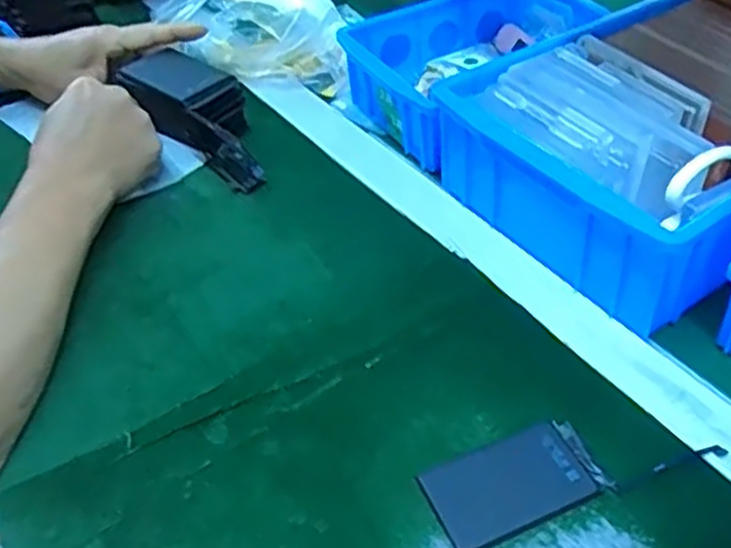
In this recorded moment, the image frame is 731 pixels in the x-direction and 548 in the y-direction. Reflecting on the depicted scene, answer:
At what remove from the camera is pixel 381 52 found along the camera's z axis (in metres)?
0.64

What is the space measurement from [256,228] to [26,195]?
13.9 cm

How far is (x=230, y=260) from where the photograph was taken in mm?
509

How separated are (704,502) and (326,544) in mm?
181

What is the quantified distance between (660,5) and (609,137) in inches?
7.58

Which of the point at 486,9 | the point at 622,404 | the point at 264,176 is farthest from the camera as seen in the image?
the point at 486,9

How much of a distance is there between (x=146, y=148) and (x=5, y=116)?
188 millimetres

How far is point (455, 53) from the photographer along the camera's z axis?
2.187 ft

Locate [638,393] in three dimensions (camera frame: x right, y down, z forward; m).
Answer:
(0.147, 0.064, 0.401)

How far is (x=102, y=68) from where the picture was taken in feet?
2.11

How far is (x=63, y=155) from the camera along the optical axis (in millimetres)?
508

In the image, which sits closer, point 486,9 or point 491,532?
point 491,532

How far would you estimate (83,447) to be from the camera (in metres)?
0.41

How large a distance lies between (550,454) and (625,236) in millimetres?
125

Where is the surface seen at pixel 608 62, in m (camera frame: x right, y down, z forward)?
(0.166, -0.144, 0.518)

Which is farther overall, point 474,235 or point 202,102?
point 202,102

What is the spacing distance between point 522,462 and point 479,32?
1.403 ft

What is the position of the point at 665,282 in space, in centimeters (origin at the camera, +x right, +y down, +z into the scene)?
(16.5, 0.4, 41.0)

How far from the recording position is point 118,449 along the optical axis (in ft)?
1.32

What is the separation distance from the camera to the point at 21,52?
0.65 m

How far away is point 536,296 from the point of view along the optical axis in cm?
46.8

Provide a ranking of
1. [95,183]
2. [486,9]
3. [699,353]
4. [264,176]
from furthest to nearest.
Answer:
[486,9] > [264,176] > [95,183] > [699,353]

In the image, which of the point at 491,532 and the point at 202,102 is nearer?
the point at 491,532
